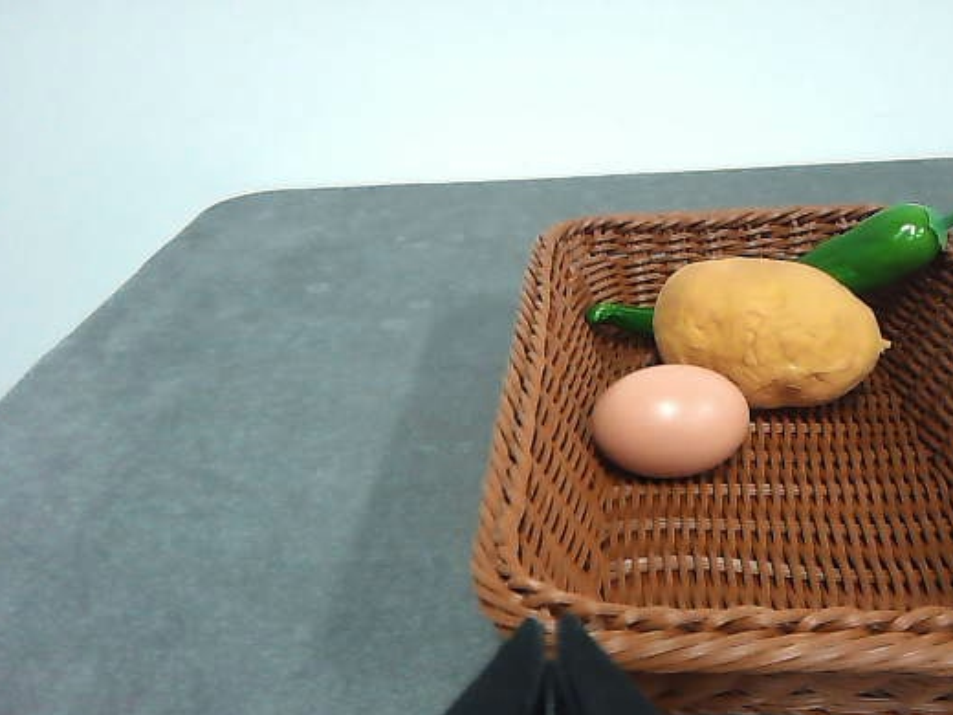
Input: More than 7cm wide: is that true of the tan egg at (668, 420)?
Output: Nope.
Input: Work out how far the orange fruit at (768, 330) is from the camera's viewpoint. (Unit: centimeters)
Output: 32.6
Input: What distance is the green pepper at (875, 248) from the camera at? (Unit: centimeters)
Output: 37.0
Input: What distance separates the tan egg at (668, 420) from the camera? (Unit: centimeters)
Output: 30.3
Input: What depth does the camera see the wicker basket at (554, 549) at? (Unit: centimeters)
Output: 25.4
